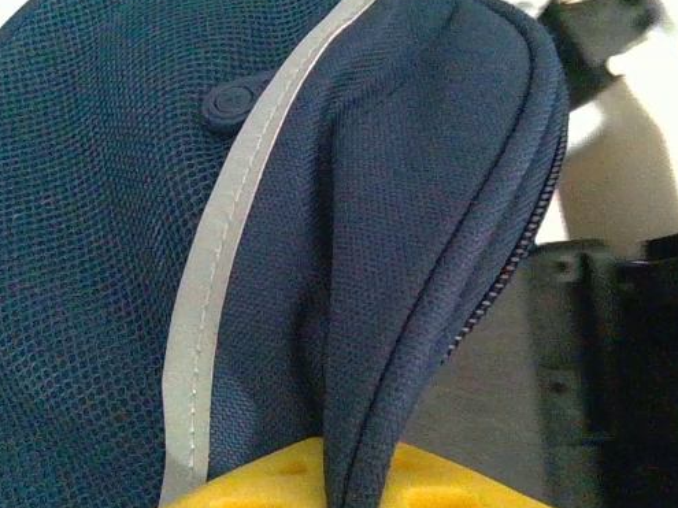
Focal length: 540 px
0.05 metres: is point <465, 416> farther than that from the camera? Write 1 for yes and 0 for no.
1
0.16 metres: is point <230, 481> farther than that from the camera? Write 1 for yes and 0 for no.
0
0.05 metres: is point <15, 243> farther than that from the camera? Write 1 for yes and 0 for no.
1
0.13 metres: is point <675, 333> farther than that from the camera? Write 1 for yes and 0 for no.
0
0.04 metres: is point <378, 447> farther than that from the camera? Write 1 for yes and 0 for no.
1
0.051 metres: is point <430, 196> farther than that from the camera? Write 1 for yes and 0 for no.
1
